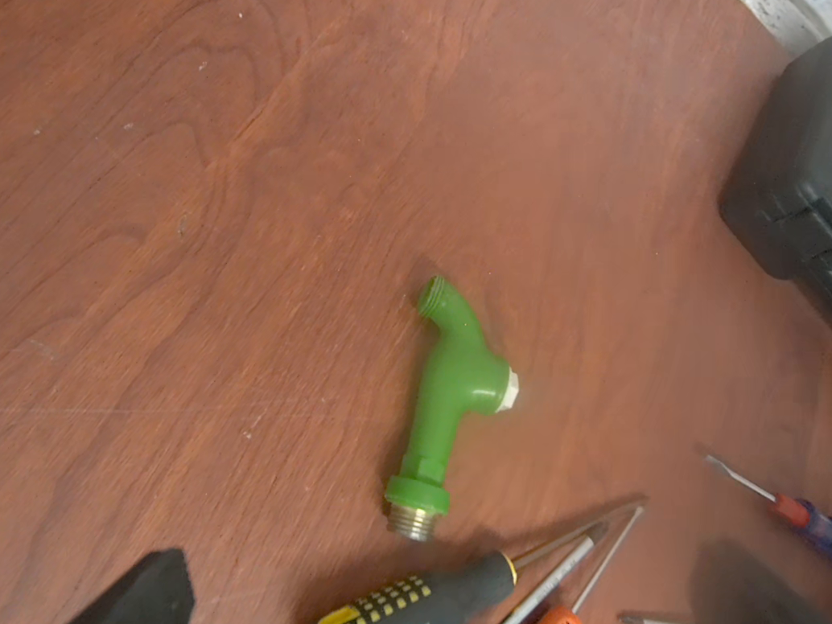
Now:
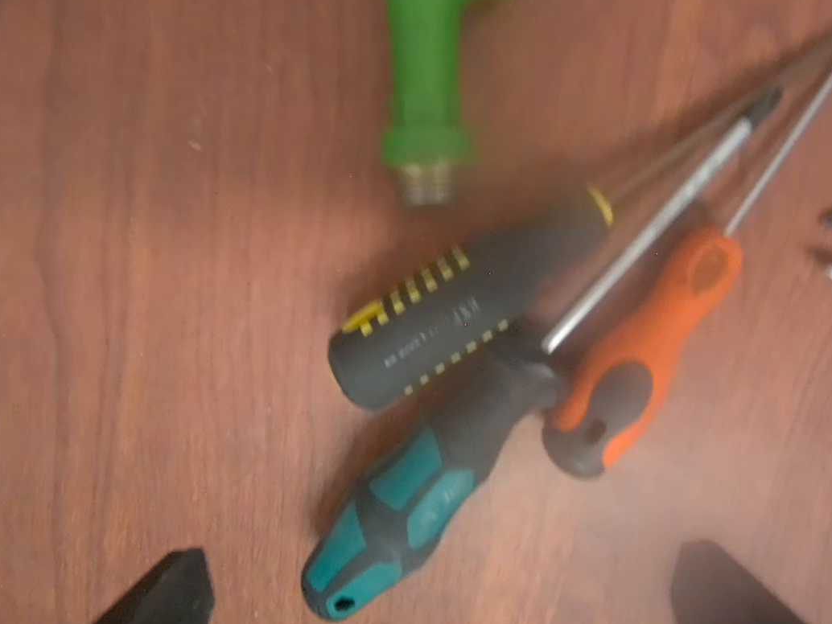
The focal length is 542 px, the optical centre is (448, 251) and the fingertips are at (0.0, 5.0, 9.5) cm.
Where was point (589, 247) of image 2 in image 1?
[498, 600]
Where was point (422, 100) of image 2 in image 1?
[430, 467]
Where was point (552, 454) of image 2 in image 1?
out of view
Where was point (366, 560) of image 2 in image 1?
out of view
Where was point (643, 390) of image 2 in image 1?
out of view
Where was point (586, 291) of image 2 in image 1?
out of view
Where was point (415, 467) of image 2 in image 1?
out of view
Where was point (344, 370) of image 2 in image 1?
out of view
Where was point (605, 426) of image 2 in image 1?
out of view
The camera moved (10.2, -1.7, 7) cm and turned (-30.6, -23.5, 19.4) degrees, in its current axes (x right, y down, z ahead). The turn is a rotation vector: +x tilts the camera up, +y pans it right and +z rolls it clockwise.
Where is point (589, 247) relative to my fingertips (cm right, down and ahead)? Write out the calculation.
In image 1: (498, 600)
Lens distortion: small
With the camera's turn undone = (498, 600) rotated by (30.6, 23.5, -19.4) degrees = (786, 225)
Disparity in x = 786 − 589 = 197 px
Pixels from centre = 786 − 448 = 338 px
Depth = (focal length × move right − pixels from centre × move ahead) ÷ disparity = (542 × 10.2 − 338 × 7) ÷ 197 = (5528.4 − 2366) ÷ 197 = 3162.4 ÷ 197 = 16.1 cm
Right of the camera = (x − centre x) × depth ÷ focal length = (589 − 448) × 16.1 ÷ 542 = 4.2 cm
Down from the camera = (y − centre y) × depth ÷ focal length = (247 − 251) × 16.1 ÷ 542 = -0.1 cm
Offset = (right, down, depth) − fingertips = (4.2, -0.1, 16.1) − (0.0, 5.0, 9.5) = (4.2, -5.1, 6.6) cm
Is that point where the fingertips would close? no
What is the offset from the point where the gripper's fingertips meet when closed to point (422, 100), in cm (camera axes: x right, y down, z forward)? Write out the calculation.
In image 1: (430, 467)
Lens distortion: small
With the camera's turn undone = (430, 467) rotated by (30.6, 23.5, -19.4) degrees = (685, 127)
Disparity in x = 685 − 422 = 263 px
Pixels from centre = 685 − 448 = 237 px
Depth = (focal length × move right − pixels from centre × move ahead) ÷ disparity = (542 × 10.2 − 237 × 7) ÷ 263 = (5528.4 − 1659) ÷ 263 = 3869.4 ÷ 263 = 14.7 cm
Right of the camera ≈ -0.7 cm
Down from the camera ≈ -3.8 cm
Offset = (right, down, depth) − fingertips = (-0.7, -3.8, 14.7) − (0.0, 5.0, 9.5) = (-0.7, -8.8, 5.2) cm
Is that point where the fingertips would close? no
